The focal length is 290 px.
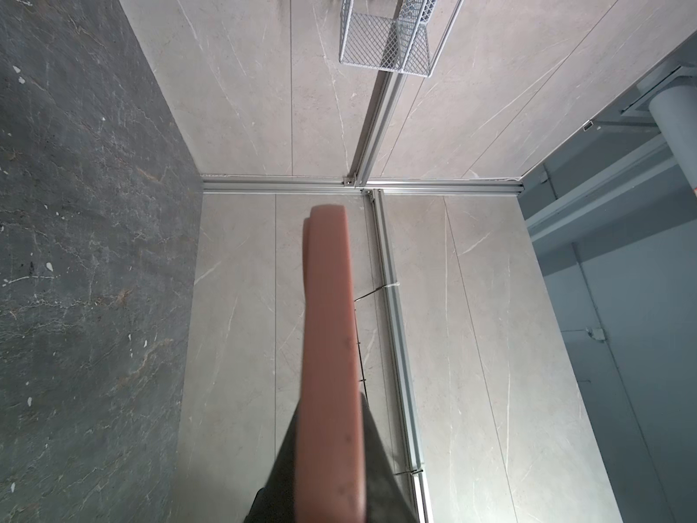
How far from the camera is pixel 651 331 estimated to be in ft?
7.85

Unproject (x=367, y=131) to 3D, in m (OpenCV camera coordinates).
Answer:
(0.040, -0.279, 0.661)

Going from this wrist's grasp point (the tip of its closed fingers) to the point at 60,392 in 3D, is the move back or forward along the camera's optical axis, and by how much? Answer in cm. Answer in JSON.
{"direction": "forward", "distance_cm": 16.8}

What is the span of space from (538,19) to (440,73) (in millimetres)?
157

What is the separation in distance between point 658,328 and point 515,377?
8.117 feet

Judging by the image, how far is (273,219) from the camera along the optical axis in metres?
0.79

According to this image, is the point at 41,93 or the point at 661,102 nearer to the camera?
the point at 41,93

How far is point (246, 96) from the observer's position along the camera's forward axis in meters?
0.55

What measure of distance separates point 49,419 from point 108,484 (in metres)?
0.14

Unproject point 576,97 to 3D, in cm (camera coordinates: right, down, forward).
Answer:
(49.1, -33.3, 64.7)

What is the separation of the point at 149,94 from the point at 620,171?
2.75 meters

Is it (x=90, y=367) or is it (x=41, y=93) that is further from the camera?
(x=90, y=367)

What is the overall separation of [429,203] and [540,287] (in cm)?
37.8

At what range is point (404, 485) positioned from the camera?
63.3 centimetres

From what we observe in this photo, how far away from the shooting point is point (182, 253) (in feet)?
1.87

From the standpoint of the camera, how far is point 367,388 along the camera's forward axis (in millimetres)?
688

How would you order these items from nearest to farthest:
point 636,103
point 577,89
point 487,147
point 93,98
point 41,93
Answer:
point 41,93
point 93,98
point 577,89
point 487,147
point 636,103

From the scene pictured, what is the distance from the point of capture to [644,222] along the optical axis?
238.9 centimetres

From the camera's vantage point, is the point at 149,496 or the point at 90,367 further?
the point at 149,496

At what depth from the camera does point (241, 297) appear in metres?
0.71

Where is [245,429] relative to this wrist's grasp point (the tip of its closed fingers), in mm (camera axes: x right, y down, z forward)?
(-216, 286, 529)

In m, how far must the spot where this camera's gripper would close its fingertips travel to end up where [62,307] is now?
0.32

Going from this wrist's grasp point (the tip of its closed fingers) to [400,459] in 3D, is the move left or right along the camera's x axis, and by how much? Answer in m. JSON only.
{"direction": "right", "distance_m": 0.114}

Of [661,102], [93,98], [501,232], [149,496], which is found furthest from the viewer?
[661,102]

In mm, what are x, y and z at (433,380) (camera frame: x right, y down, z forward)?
(199, 264, 724)

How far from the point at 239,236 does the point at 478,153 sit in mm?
666

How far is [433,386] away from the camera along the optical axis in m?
0.72
